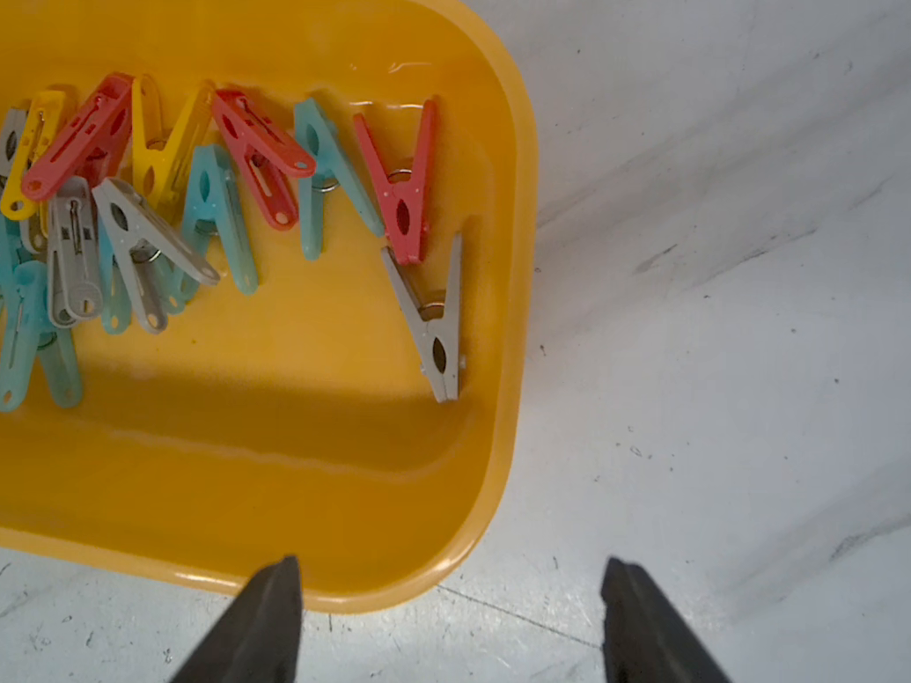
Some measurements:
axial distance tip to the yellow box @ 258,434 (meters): 0.116
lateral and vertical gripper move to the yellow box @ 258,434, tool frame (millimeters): left: 79; down: 72
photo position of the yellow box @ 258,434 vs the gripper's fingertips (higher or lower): higher
